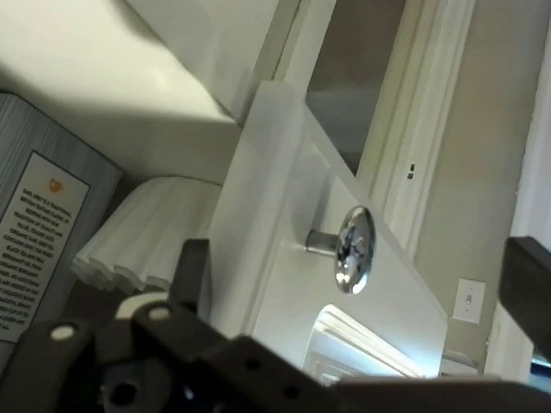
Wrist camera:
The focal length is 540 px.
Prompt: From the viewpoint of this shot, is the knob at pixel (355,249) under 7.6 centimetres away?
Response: no

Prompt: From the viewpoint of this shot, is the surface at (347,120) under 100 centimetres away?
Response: no

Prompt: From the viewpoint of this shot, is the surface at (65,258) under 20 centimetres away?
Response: no

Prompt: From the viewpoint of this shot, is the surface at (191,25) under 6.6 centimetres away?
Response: no

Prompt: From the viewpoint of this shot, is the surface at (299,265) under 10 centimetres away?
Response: no

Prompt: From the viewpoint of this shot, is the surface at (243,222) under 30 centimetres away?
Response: yes

